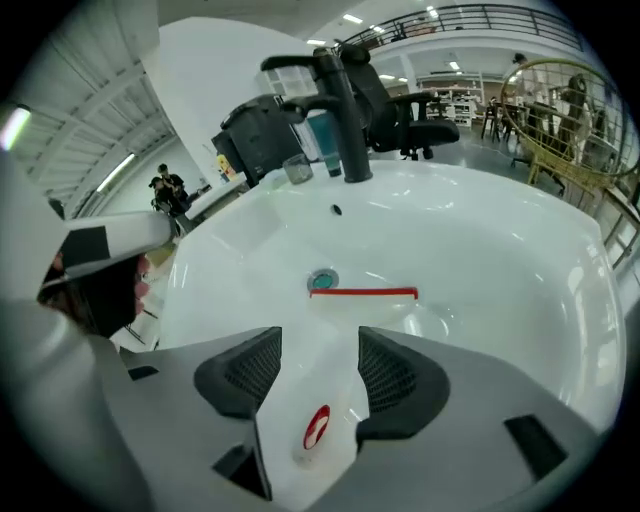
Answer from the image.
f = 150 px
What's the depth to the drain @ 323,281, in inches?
about 10.5 inches
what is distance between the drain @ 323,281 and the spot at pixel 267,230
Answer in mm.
about 218 millimeters
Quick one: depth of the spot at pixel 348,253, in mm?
about 251 millimeters
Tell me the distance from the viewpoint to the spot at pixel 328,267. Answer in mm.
about 281 millimeters
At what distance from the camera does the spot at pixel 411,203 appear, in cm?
about 14.9 centimeters
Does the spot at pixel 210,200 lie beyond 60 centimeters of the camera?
yes
